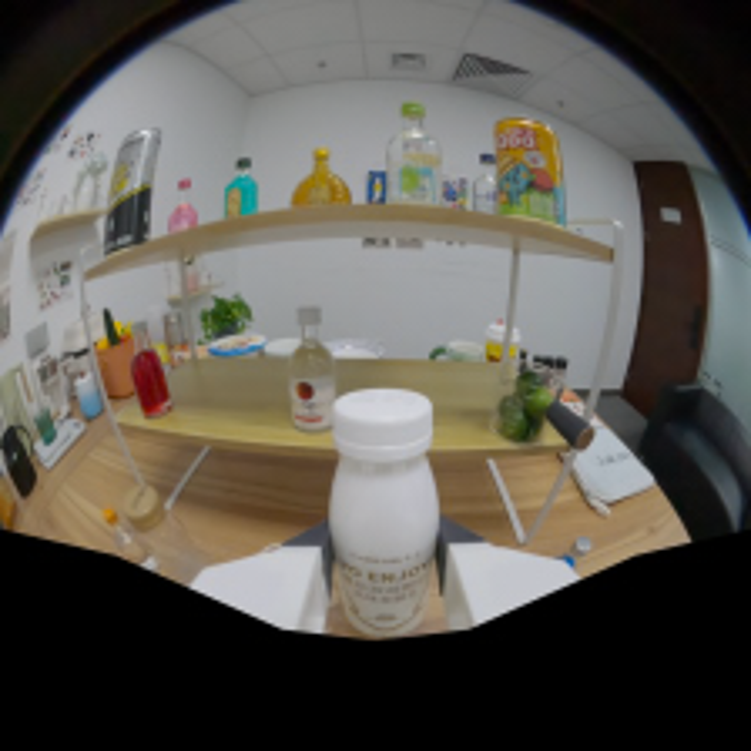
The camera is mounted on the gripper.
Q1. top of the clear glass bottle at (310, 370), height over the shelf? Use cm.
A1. It reaches 10 cm.

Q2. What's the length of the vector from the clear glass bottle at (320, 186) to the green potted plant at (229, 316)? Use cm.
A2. Close to 127 cm.

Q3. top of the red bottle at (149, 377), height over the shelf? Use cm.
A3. Its top is 9 cm up.

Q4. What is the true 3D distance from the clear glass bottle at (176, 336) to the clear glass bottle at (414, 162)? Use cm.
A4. The distance is about 72 cm.

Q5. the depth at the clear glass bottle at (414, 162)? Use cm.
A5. 15 cm or so.

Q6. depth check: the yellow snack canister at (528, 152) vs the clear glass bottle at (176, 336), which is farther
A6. The clear glass bottle is farther.

